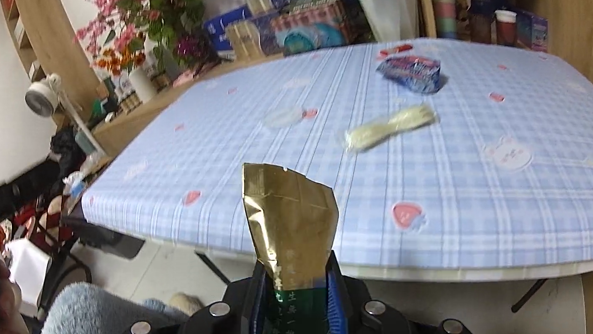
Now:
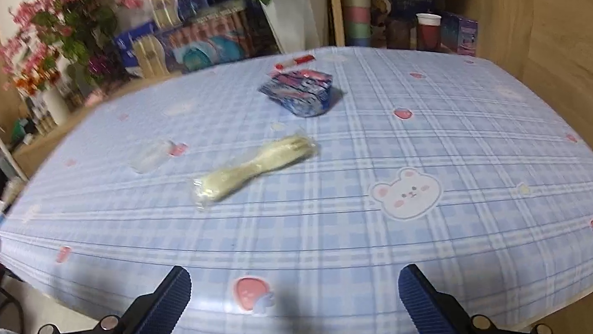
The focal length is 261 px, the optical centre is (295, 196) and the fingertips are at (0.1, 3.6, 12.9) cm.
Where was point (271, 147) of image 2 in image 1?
[403, 113]
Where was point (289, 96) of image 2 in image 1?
[406, 76]
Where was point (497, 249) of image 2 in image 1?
[573, 199]
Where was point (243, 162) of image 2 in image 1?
[382, 122]
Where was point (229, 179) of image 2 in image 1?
[373, 134]
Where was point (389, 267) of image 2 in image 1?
[503, 201]
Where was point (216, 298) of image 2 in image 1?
[376, 219]
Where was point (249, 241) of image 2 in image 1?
[398, 179]
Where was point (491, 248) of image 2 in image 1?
[569, 198]
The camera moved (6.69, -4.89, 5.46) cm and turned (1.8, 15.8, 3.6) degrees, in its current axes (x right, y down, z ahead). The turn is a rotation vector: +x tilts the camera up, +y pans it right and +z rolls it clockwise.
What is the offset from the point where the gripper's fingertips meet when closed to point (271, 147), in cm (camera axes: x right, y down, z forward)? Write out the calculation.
Same point in image 1: (403, 113)
Lens distortion: too large to triangulate
Depth ≈ 25.5 cm
Right of the camera = (x - centre x) * depth / focal length = (271 - 295) * 25.5 / 261 = -2.3 cm
Down from the camera = (y - centre y) * depth / focal length = (147 - 196) * 25.5 / 261 = -4.8 cm
Offset = (right, down, depth) - fingertips = (-2.3, -4.8, 25.5) - (0.1, 3.6, 12.9) = (-2.4, -8.4, 12.6) cm
Between the fingers? no
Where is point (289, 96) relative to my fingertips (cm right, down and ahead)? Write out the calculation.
Same point in image 1: (406, 76)
Lens distortion: too large to triangulate
Depth ≈ 32.1 cm
Right of the camera ≈ -0.8 cm
Down from the camera ≈ -13.0 cm
Offset = (right, down, depth) - fingertips = (-0.8, -13.0, 32.1) - (0.1, 3.6, 12.9) = (-0.9, -16.6, 19.2) cm
Between the fingers? no
